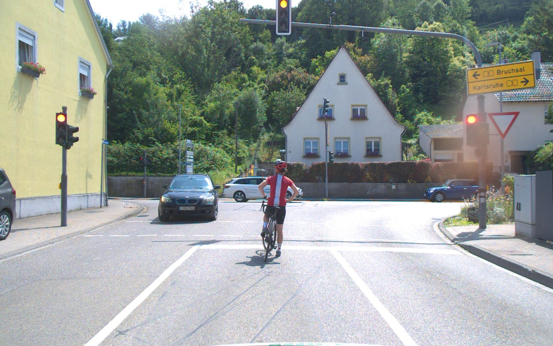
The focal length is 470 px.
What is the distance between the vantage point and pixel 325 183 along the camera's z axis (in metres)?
33.6

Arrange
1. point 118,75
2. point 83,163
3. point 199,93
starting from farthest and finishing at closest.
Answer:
point 199,93
point 118,75
point 83,163

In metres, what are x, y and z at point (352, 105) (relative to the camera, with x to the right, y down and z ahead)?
(6.00, -5.19, 38.89)

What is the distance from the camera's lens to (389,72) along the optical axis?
77.0 meters

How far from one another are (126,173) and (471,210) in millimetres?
27846

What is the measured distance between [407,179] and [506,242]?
2369 cm

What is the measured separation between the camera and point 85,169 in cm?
1890

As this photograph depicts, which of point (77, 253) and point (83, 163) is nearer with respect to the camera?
point (77, 253)

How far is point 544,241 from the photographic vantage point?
32.0 feet

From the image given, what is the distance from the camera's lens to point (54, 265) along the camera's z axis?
785cm

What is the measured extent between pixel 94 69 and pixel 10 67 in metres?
5.77

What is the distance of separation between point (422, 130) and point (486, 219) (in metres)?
43.7

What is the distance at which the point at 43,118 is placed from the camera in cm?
1582

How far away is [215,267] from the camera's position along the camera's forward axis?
7.48 m

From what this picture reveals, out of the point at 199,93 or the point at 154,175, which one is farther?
the point at 199,93

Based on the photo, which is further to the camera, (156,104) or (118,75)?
(118,75)

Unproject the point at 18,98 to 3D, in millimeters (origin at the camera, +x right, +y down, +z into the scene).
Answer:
(-8160, -2113, 14420)

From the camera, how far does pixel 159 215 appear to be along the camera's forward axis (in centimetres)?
1706

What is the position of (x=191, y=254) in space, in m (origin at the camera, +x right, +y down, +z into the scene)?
(-1.67, 1.50, 8.71)

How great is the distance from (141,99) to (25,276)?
136 feet

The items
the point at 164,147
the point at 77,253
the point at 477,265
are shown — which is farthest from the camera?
the point at 164,147

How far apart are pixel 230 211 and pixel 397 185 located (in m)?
18.1

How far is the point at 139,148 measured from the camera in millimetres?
37734
